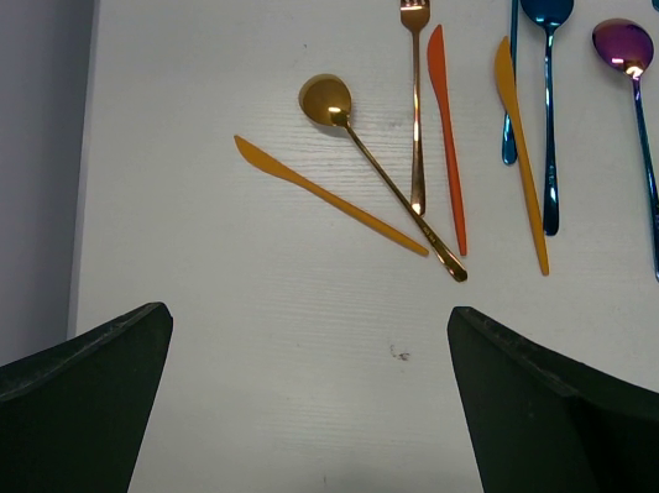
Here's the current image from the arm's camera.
The gold fork near (x=414, y=79) and the gold spoon near (x=369, y=160) are 2.9 inches apart.
The camera's distance to the gold spoon near (x=369, y=160) is greater than its distance to point (x=490, y=423) by 11.0 inches.
The range from the camera to the gold fork near (x=414, y=79) is 15.4 inches.
The 3D distance between point (x=399, y=244) and point (x=265, y=104) comes to 6.4 inches.
